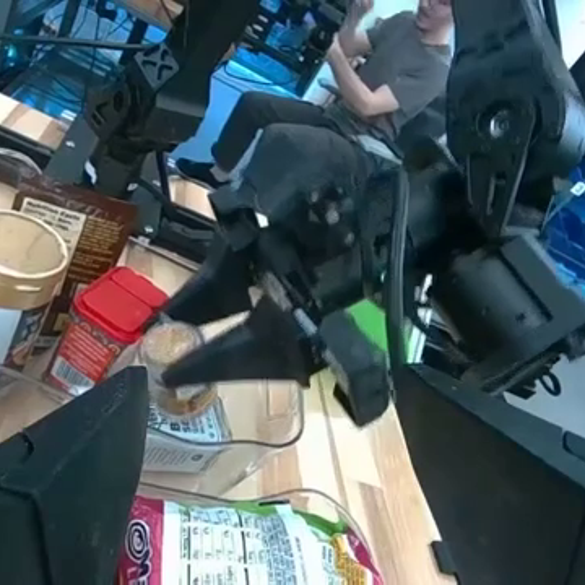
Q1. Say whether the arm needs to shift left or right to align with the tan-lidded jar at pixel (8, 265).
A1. Should be left.

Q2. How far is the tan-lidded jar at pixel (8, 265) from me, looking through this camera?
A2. The camera is 29.0 cm from the tan-lidded jar at pixel (8, 265).

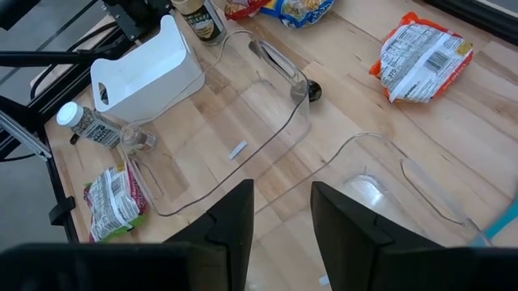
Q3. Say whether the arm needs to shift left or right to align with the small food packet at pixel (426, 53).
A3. Should be right.

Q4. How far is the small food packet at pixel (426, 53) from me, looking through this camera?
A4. The camera is 35.5 cm from the small food packet at pixel (426, 53).

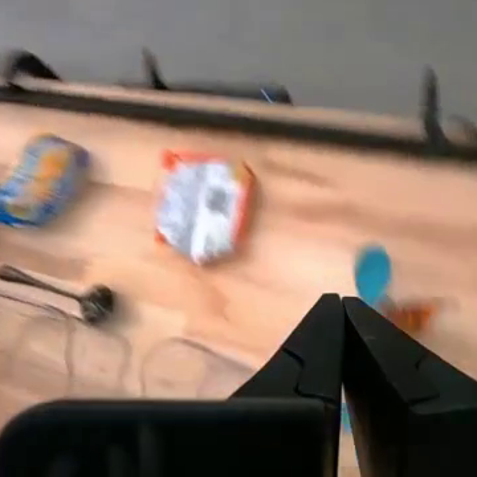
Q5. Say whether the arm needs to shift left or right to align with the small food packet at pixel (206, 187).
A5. Should be left.

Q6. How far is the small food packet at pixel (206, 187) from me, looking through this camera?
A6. The camera is 47.6 cm from the small food packet at pixel (206, 187).

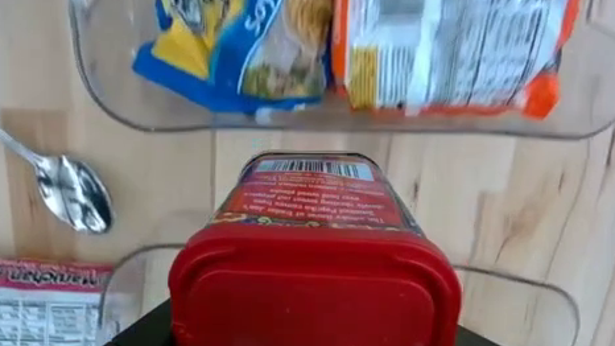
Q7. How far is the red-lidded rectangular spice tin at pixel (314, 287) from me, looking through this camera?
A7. The camera is 6.8 cm from the red-lidded rectangular spice tin.

